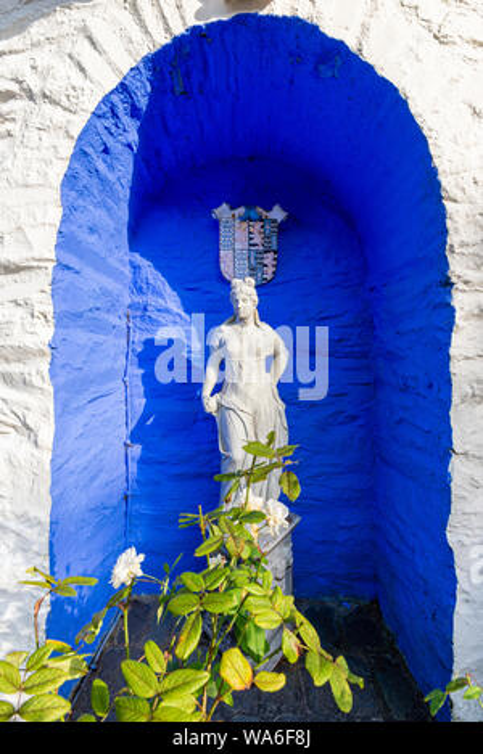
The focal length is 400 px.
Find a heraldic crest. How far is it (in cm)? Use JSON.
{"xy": [248, 241], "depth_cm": 151.3}
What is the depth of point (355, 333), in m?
1.502
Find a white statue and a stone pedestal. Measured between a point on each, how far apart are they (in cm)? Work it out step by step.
White statue: pixel (245, 386), depth ≈ 122.7 cm
Stone pedestal: pixel (280, 581), depth ≈ 119.4 cm
Offset across the image ≈ 59.4 cm
Depth offset = 122.7 - 119.4 = 3.3 cm
Straight-line distance = √(offset across the image² + depth offset²) = √(59.4² + 3.3²) = 59.5 cm
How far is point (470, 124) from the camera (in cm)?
97.3
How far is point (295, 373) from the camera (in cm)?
151.3
